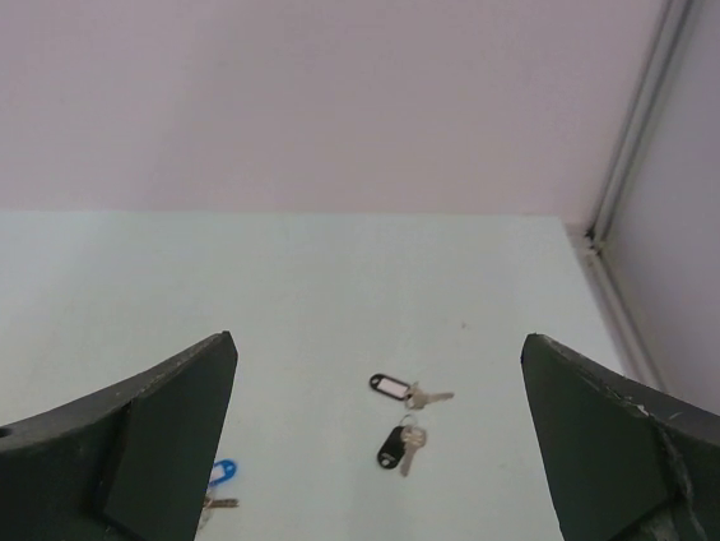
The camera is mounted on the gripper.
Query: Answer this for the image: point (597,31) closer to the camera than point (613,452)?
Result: No
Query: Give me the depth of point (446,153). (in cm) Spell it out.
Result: Seventy-one centimetres
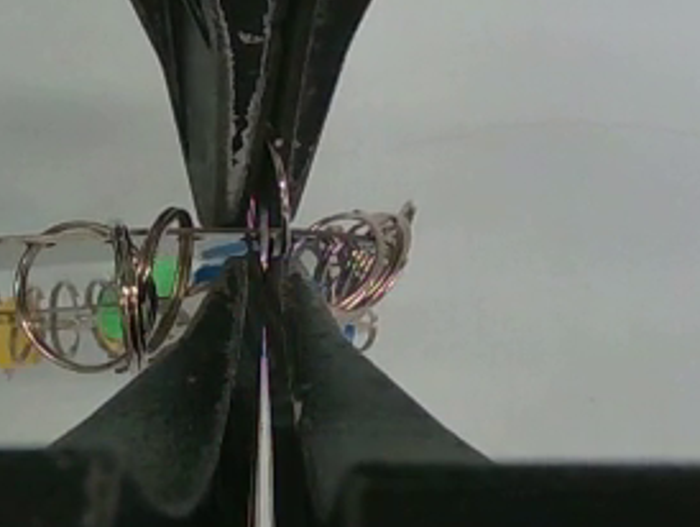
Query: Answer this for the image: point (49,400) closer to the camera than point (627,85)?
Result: Yes
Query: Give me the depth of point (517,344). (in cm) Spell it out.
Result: Fifty-four centimetres
